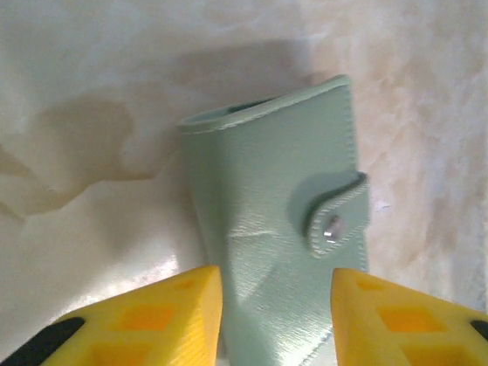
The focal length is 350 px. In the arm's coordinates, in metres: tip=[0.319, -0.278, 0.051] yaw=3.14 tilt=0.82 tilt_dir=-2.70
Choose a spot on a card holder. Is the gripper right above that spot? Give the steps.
Card holder: pixel (271, 236)
Where the gripper would land: (240, 265)
Error right in the picture ≈ 0.012 m
Error up in the picture ≈ 0.007 m
Picture right, in the arm's axes = (cos(yaw), sin(yaw)) = (cos(3.14), sin(3.14)) = (-1.000, 0.002)
Picture up, in the arm's axes = (-sin(yaw), cos(yaw)) = (-0.002, -1.000)
Move = error right × picture right + error up × picture up = 0.012 × (-1.000, 0.002) + 0.007 × (-0.002, -1.000) = (-0.012, -0.007) m
Target = tip + move = (0.319, -0.278) + (-0.012, -0.007) = (0.307, -0.285) m
Distance to move = √((-0.012)² + (-0.007)²) = 0.014 m
Lined up (within 0.02 m)? 0.014 < 0.02, so yes
